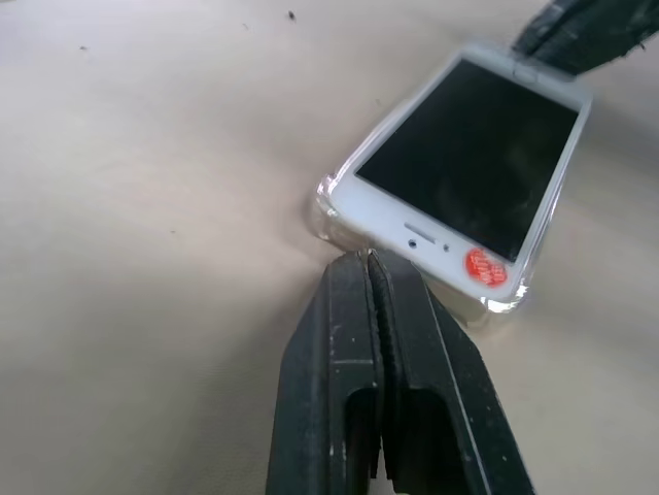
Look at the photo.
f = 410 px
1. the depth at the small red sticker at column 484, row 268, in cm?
10.5 cm
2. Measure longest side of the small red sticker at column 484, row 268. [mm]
11 mm
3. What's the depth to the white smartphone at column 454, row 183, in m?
0.121 m
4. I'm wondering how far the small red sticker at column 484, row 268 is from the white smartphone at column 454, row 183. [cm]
3.0 cm
